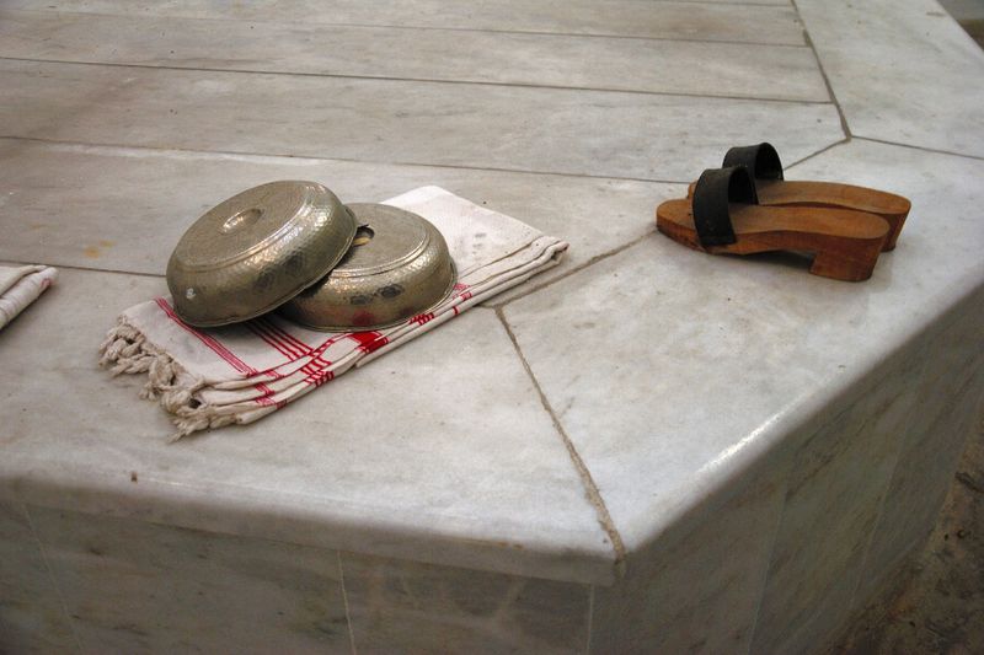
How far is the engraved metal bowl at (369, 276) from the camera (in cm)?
122.7
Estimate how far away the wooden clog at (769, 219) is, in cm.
137.5
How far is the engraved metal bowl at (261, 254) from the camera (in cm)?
119.0
